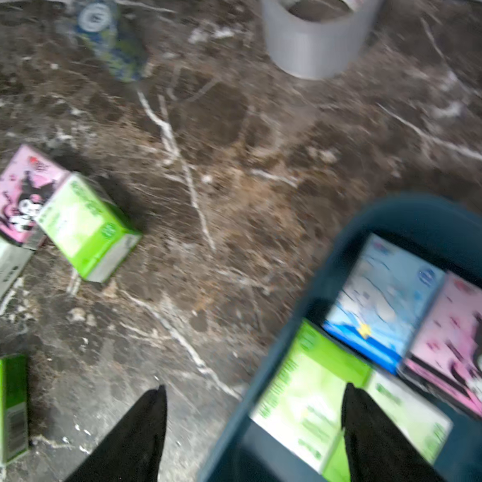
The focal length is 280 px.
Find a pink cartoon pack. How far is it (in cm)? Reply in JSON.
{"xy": [32, 177], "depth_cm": 24.2}
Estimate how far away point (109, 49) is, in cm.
24.1
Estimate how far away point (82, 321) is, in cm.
24.5
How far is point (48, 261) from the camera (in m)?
0.259
